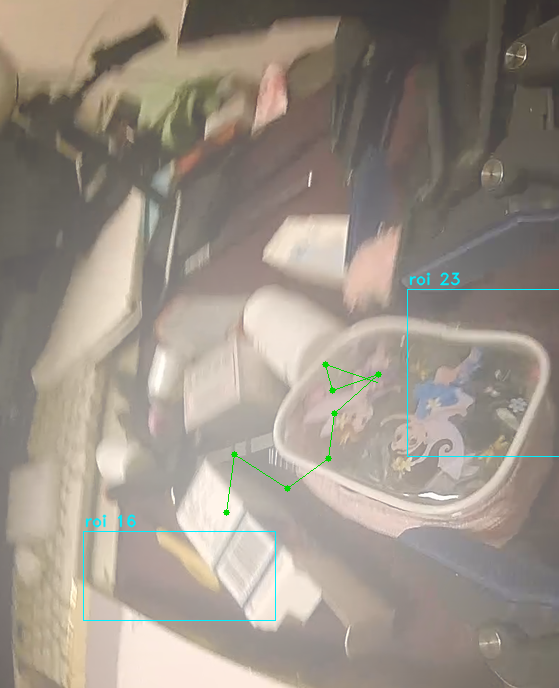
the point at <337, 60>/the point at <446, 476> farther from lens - the point at <337, 60>
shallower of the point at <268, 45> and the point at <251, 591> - the point at <251, 591>
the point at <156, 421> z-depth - 241 millimetres
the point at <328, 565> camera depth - 157 millimetres
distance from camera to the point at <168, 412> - 249 millimetres
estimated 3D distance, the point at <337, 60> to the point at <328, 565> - 230 millimetres
